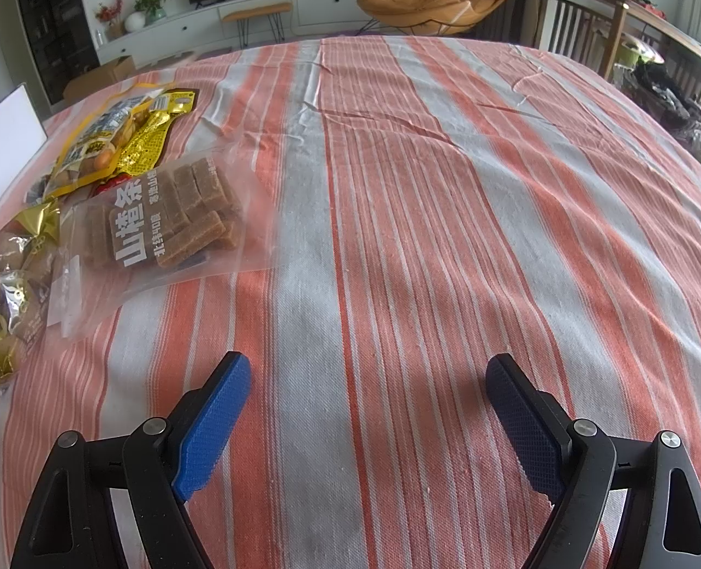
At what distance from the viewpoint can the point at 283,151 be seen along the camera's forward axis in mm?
178

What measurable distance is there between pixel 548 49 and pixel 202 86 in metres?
2.063

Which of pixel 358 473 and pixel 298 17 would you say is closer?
pixel 358 473

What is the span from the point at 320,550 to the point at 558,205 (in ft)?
0.582

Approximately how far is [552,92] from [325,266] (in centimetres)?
28.5

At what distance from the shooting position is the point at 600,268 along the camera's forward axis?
12.1 centimetres

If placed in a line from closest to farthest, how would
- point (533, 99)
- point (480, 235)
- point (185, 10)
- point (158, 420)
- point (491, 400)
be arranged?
point (158, 420)
point (491, 400)
point (480, 235)
point (533, 99)
point (185, 10)

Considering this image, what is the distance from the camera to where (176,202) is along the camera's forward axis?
0.133 m

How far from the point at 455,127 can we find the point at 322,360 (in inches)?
6.47

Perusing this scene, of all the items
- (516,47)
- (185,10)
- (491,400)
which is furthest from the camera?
(185,10)

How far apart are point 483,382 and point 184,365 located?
103 millimetres

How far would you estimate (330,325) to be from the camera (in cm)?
11.5

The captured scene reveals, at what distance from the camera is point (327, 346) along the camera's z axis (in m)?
0.111

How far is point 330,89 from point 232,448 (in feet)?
0.799

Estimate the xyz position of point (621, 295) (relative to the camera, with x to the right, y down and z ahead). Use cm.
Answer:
(11.8, 0.7, 11.2)

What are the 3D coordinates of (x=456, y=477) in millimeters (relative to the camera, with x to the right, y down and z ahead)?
(30, 57, 84)

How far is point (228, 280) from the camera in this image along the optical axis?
12.8cm

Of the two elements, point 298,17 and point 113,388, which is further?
point 298,17

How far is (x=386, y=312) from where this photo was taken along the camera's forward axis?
0.117 meters

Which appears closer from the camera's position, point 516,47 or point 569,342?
point 569,342

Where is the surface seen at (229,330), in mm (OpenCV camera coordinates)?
(-44, 17, 116)

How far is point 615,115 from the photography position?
219 mm

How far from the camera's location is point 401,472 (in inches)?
3.41
